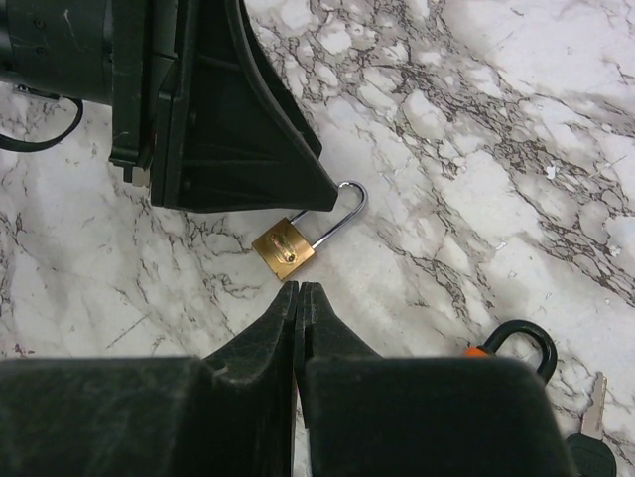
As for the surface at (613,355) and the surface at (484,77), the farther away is the surface at (484,77).
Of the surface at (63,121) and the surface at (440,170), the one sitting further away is the surface at (63,121).
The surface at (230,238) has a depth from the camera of 9.5 inches.
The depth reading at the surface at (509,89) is 9.9 inches.
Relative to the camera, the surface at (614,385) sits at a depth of 7.5 inches.
